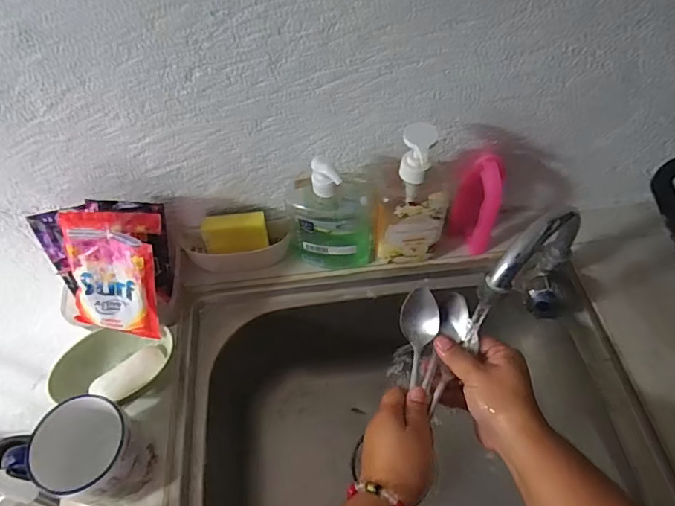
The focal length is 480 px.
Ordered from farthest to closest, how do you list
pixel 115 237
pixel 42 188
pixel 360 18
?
pixel 42 188 → pixel 115 237 → pixel 360 18

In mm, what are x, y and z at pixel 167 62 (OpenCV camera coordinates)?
(-151, -169, 425)

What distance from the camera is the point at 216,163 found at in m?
0.527

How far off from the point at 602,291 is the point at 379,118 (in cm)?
35.0

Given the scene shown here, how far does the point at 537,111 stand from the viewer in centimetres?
52.8

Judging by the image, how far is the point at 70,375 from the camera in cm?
50.0

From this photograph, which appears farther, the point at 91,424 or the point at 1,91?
the point at 91,424

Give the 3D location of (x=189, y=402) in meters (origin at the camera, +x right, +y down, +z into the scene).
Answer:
(-0.164, 0.165, 0.532)

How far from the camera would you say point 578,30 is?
455 mm

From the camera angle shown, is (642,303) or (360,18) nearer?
(360,18)

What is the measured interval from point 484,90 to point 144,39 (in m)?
0.329

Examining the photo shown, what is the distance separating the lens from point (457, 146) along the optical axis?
553 millimetres

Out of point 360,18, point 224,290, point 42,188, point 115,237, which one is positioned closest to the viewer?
point 360,18

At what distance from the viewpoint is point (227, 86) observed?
45.3 cm

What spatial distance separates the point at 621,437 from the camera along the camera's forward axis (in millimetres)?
507

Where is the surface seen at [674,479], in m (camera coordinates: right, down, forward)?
(0.329, 0.221, 0.468)

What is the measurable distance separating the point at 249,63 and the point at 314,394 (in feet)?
1.598

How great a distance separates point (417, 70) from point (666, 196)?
0.316 meters

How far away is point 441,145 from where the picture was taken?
0.549 metres

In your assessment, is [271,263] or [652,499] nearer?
[652,499]

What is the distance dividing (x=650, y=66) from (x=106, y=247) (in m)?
0.588

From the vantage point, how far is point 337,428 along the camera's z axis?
2.244ft

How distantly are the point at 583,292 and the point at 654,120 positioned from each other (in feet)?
0.710
